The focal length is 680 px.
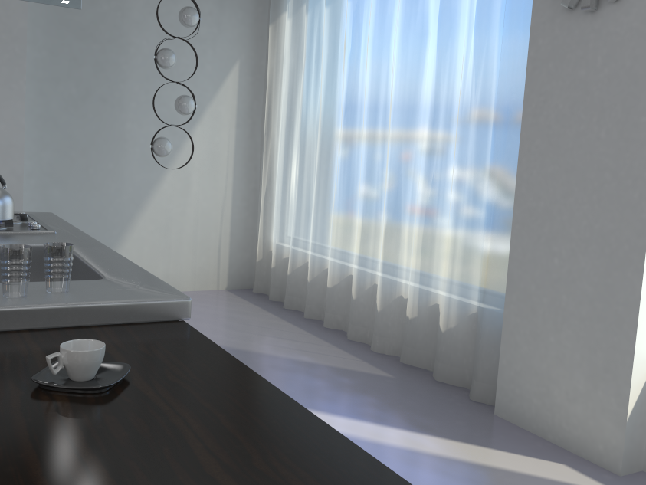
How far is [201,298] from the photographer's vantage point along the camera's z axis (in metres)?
5.97

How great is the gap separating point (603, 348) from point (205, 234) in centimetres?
397

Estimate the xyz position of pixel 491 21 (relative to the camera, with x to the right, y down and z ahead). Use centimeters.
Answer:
(93, -122, 376)

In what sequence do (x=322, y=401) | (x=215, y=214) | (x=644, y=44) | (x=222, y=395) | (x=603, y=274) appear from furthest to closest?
(x=215, y=214) > (x=322, y=401) > (x=603, y=274) > (x=644, y=44) > (x=222, y=395)

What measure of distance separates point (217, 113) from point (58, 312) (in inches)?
189

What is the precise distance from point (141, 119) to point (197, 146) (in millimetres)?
558

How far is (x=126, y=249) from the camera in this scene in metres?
5.88

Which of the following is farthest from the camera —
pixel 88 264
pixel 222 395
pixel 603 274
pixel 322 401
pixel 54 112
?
pixel 54 112

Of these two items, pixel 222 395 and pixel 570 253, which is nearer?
pixel 222 395

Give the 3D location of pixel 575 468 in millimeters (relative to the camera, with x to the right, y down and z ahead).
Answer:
(1106, 992, 3054)

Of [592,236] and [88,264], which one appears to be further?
[592,236]

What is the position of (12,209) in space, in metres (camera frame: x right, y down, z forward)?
(-1.27, -0.14, 2.75)

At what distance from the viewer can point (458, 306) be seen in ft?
13.0

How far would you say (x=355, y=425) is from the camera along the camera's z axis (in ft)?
11.0

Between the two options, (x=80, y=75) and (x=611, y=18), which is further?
(x=80, y=75)

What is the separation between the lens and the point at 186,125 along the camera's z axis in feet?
19.7

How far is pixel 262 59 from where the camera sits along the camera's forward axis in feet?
20.6

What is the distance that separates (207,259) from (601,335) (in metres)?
3.96

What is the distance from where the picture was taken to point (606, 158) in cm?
305

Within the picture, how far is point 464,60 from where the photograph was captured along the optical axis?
12.7ft

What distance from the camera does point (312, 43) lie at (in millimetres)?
5416

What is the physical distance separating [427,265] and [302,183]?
1685mm

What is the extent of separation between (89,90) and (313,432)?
511cm
